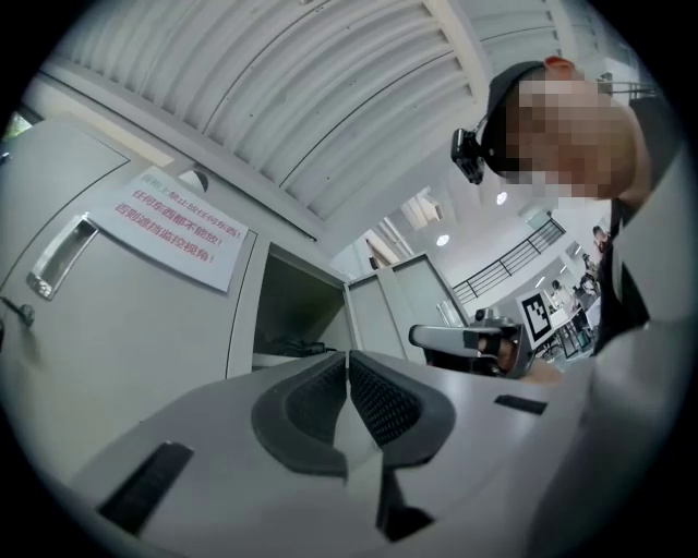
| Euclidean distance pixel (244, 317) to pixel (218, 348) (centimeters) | 5.5 |
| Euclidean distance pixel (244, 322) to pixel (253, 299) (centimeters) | 4.1 |
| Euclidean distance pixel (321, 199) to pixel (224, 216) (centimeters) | 121.6 |
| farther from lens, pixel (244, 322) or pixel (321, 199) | pixel (321, 199) |
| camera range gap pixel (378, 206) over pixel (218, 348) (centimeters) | 106.7 |
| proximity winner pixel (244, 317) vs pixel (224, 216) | pixel (244, 317) |
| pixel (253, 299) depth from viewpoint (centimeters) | 22.7 |
